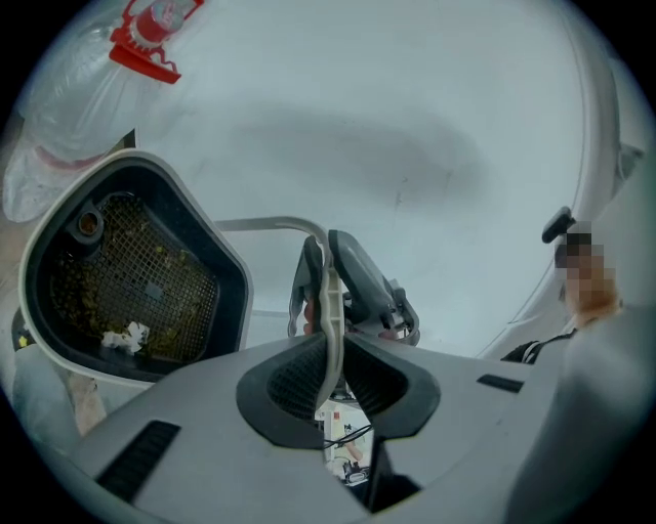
Question: How far off is the spot at (221,193) from whoever took this picture (inches)? Format: JSON
Answer: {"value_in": 13.1}

Question: What distance is the thin white handle near (326,298) from the camera at (inches)? Format: JSON
Answer: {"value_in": 4.4}

Question: From where the camera stands, is the spot at (433,358) or the spot at (432,242) closer? Format: JSON
Answer: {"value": "spot at (433,358)"}

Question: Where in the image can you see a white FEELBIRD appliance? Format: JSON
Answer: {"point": null}

